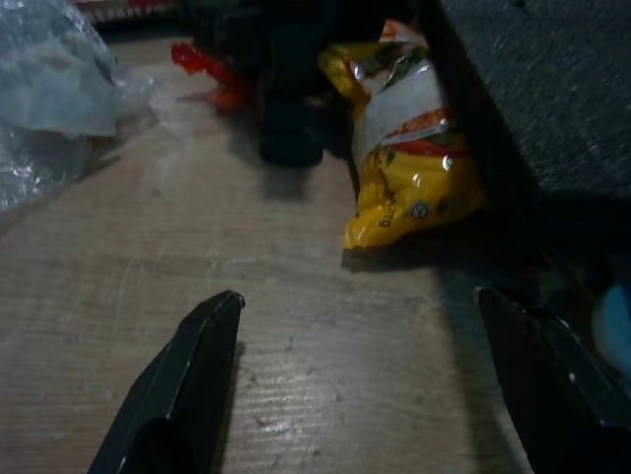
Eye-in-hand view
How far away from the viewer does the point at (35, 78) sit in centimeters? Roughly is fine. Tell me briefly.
About 16 cm.
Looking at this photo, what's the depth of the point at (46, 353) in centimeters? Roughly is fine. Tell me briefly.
I'd estimate 12 cm.
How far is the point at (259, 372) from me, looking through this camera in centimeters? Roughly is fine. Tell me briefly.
Estimated at 12 cm.
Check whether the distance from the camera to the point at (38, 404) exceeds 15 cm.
No
